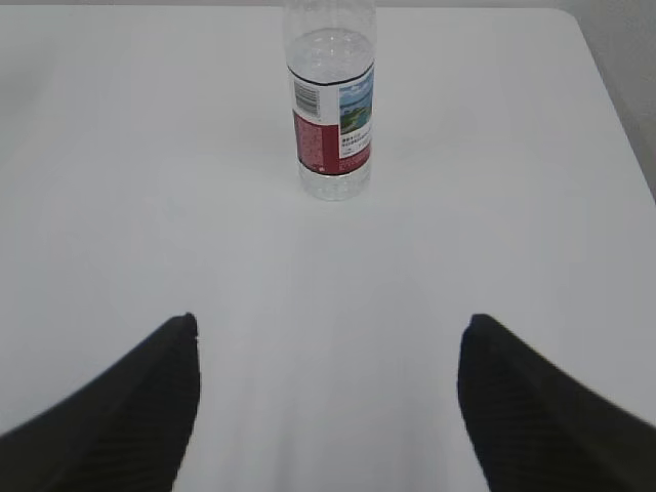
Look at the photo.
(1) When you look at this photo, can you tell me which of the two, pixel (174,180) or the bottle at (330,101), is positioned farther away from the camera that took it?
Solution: pixel (174,180)
